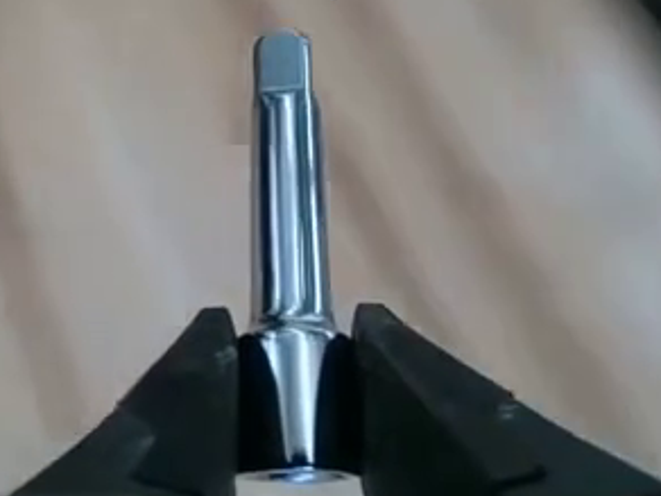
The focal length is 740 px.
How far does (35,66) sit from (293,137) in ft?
0.49

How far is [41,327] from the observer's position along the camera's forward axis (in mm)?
188

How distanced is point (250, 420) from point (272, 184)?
3.2cm

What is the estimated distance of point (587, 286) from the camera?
0.910ft

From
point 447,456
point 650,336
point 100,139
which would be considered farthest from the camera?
point 650,336

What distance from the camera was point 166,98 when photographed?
23.5 cm

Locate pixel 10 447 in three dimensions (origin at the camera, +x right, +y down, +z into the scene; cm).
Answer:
(-7.9, 4.9, 17.3)

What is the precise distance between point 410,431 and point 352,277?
0.513 feet

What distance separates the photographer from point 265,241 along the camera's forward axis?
100 millimetres

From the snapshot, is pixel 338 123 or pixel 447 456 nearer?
pixel 447 456

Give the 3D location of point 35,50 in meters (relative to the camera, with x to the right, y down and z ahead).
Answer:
(-0.094, -0.063, 0.222)

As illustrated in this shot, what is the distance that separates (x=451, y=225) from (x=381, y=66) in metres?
0.07

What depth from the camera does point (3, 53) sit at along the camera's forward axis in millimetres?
217

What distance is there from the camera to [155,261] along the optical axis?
0.688ft

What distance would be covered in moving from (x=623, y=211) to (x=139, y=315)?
19.6cm

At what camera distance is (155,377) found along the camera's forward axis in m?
0.08

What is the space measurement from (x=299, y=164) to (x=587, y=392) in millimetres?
186

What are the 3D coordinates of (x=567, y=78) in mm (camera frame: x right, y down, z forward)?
(98, -72, 325)

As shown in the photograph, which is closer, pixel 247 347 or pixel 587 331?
pixel 247 347

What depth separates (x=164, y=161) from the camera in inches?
8.86

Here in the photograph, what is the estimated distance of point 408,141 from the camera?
0.892ft

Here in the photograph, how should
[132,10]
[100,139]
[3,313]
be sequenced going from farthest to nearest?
[132,10]
[100,139]
[3,313]

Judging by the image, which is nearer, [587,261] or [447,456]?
[447,456]
